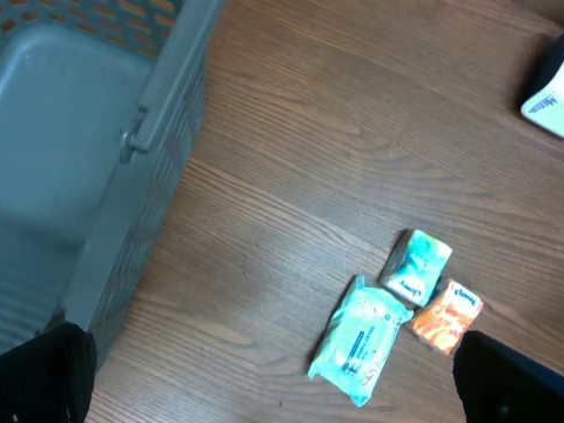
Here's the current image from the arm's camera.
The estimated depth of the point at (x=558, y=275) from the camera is 0.48m.
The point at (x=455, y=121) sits 0.49m from the camera.
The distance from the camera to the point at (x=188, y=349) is 0.43m.
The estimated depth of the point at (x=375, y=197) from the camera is 0.47m.
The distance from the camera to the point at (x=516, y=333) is 0.47m.
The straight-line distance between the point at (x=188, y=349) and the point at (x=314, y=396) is 0.15m.
